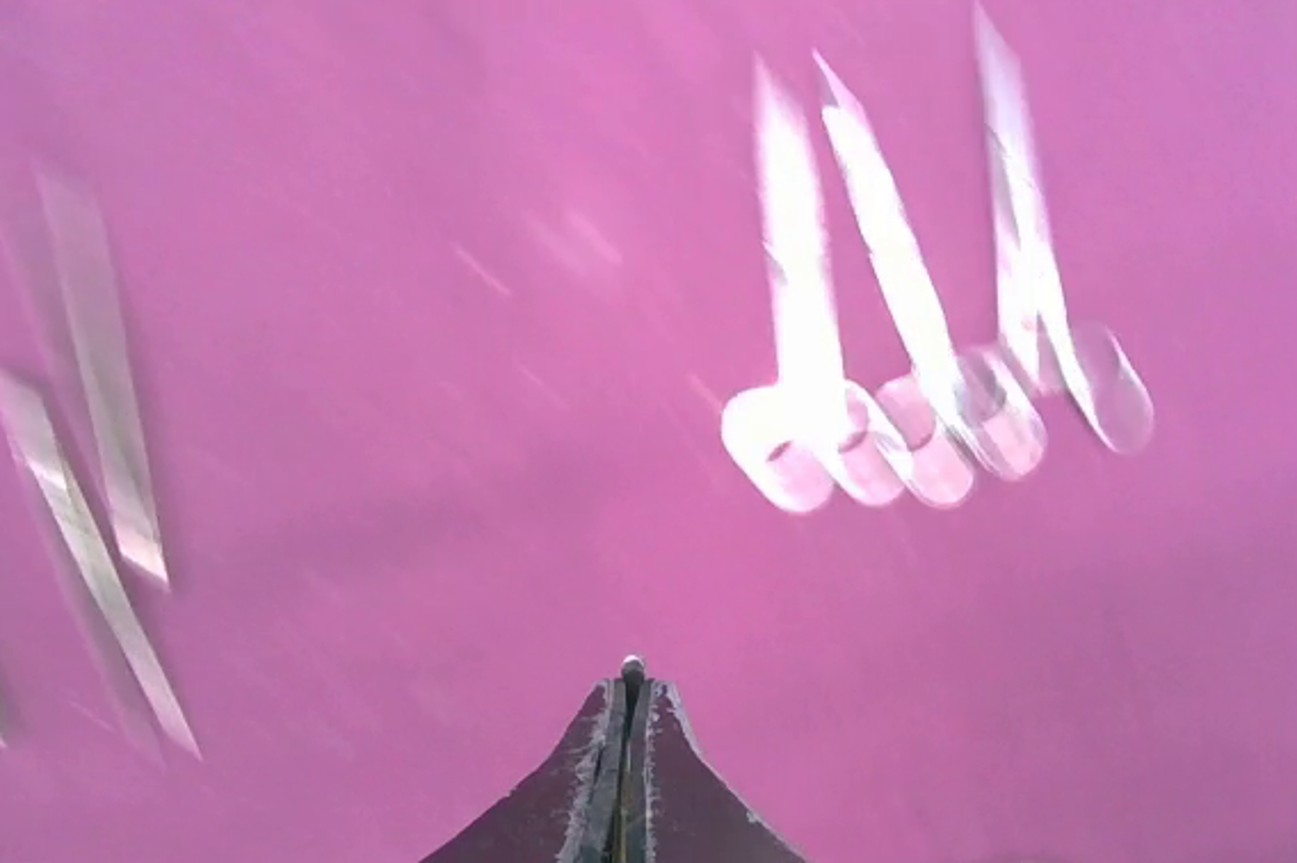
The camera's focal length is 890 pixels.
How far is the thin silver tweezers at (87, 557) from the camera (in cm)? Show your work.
Physical span ≈ 12.8 cm
Opposite edges: (4, 373), (167, 735)
Span in pixels = sqrt((167 - 4)^2 + (735 - 373)^2) = 397 px
Distance = focal length * physical span / span in pixels = 890 * 12.8 / 397 = 28.7 cm
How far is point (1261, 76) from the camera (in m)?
0.302
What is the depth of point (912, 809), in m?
0.322
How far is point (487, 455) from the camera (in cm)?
29.7
